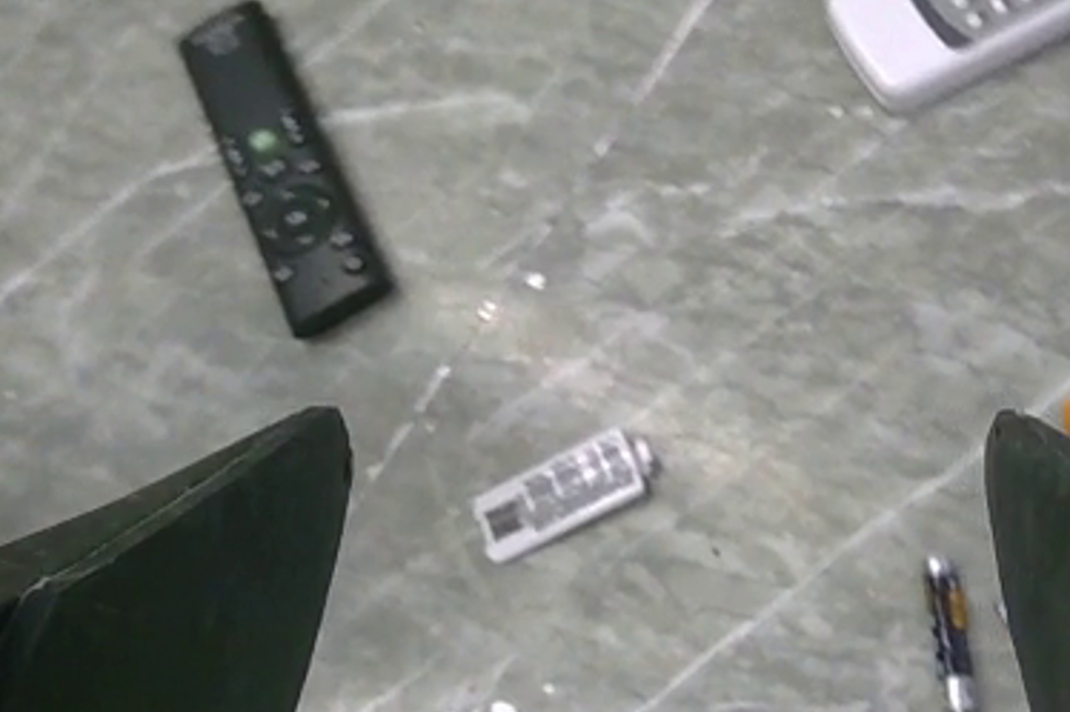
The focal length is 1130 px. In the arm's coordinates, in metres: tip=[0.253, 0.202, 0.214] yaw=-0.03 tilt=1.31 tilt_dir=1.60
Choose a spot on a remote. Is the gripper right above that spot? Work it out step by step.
Remote: at (321, 253)
Where the gripper would land: (842, 639)
Gap right in the picture ≈ -0.177 m
Gap up in the picture ≈ 0.134 m
Picture right, in the arm's axes = (cos(yaw), sin(yaw)) = (cos(-0.03), sin(-0.03)) = (1.000, -0.030)
Picture up, in the arm's axes = (-sin(yaw), cos(yaw)) = (0.030, 1.000)
Move = gap right × picture right + gap up × picture up = -0.177 × (1.000, -0.030) + 0.134 × (0.030, 1.000) = (-0.173, 0.139) m
New position = tip + move = (0.253, 0.202) + (-0.173, 0.139) = (0.080, 0.341) m
Length of the move = √((-0.173)² + 0.139²) = 0.222 m
Lined up (within 0.02 m)? 0.222 ≥ 0.02, so no
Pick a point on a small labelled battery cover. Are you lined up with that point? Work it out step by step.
Small labelled battery cover: at (602, 476)
Where the gripper would land: (842, 639)
Gap right in the picture ≈ -0.073 m
Gap up in the picture ≈ 0.051 m
Picture right, in the arm's axes = (cos(yaw), sin(yaw)) = (cos(-0.03), sin(-0.03)) = (1.000, -0.030)
Picture up, in the arm's axes = (-sin(yaw), cos(yaw)) = (0.030, 1.000)
Move = gap right × picture right + gap up × picture up = -0.073 × (1.000, -0.030) + 0.051 × (0.030, 1.000) = (-0.071, 0.053) m
New position = tip + move = (0.253, 0.202) + (-0.071, 0.053) = (0.182, 0.255) m
Length of the move = √((-0.071)² + 0.053²) = 0.089 m
Lined up (within 0.02 m)? 0.089 ≥ 0.02, so no
